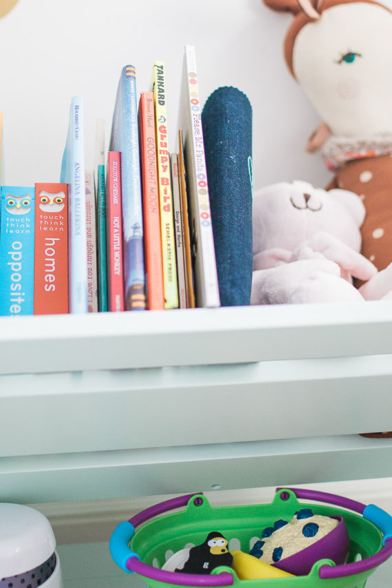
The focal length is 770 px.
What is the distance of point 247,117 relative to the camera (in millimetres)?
904

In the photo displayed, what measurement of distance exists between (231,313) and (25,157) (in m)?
0.59

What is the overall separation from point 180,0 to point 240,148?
0.45 meters

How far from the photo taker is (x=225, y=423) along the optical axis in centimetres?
88

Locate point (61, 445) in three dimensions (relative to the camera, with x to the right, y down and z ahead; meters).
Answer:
(-0.15, 0.17, 0.86)

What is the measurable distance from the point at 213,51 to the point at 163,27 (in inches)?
3.6

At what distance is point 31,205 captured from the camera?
0.90 metres

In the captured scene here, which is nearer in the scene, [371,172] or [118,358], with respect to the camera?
[118,358]

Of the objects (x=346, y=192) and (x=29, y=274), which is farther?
(x=346, y=192)

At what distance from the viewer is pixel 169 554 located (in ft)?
3.24

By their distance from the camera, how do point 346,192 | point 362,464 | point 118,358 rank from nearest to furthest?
point 118,358 < point 362,464 < point 346,192

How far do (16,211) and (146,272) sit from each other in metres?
0.19

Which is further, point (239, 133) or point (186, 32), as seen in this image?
point (186, 32)

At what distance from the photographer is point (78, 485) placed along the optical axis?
920 millimetres

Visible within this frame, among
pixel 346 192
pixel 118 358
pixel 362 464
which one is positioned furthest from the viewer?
pixel 346 192

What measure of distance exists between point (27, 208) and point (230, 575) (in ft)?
1.52

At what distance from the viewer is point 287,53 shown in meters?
1.20

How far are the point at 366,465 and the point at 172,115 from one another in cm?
53

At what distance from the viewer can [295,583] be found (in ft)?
2.81

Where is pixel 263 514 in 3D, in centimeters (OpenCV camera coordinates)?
(9, 29, 104)

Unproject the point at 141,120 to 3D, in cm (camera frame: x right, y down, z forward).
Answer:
(-6, -20, 87)

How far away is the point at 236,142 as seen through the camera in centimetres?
88

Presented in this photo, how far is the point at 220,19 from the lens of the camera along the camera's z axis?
4.02 ft
